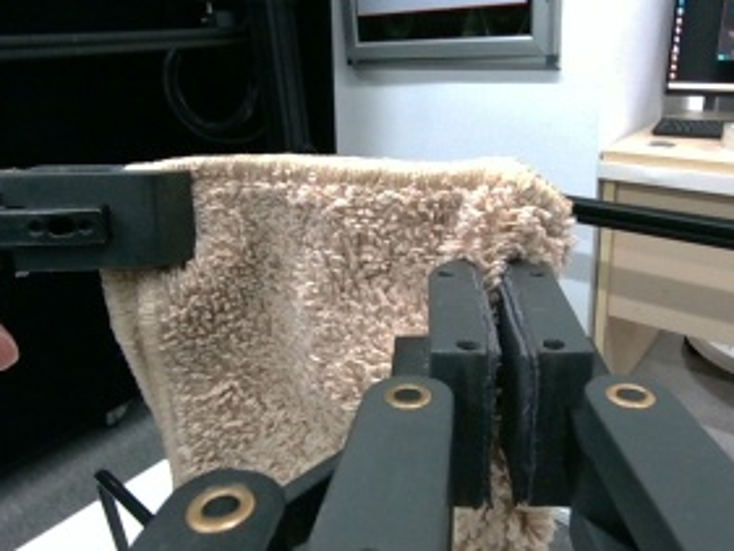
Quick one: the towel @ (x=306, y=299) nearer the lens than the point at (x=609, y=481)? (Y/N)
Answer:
N
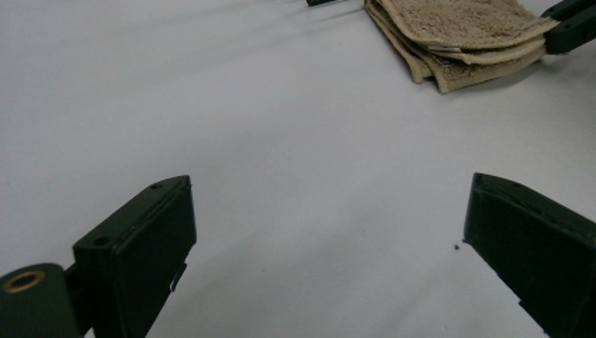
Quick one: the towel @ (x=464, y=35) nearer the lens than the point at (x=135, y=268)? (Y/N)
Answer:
N
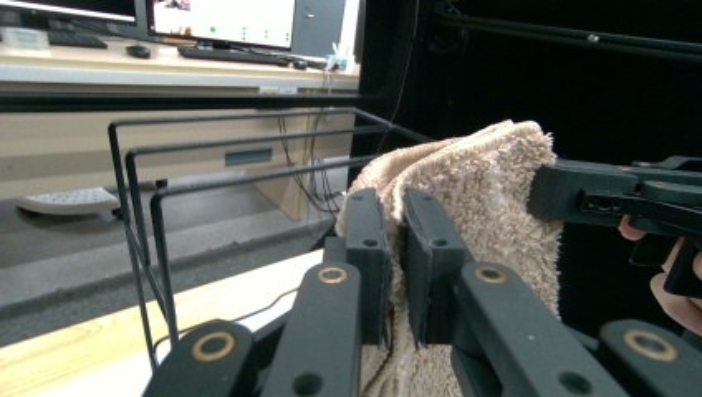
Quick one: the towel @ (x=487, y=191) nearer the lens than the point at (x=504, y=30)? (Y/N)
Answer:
Y
